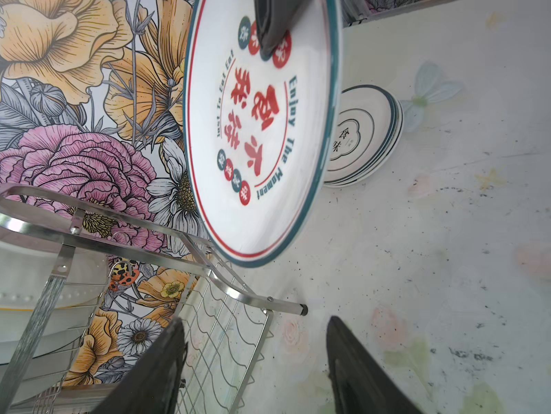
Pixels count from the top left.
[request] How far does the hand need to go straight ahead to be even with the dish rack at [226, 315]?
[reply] 28.2 centimeters
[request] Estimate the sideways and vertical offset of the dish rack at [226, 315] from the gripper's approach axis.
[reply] 5.9 centimeters left and 34.3 centimeters down
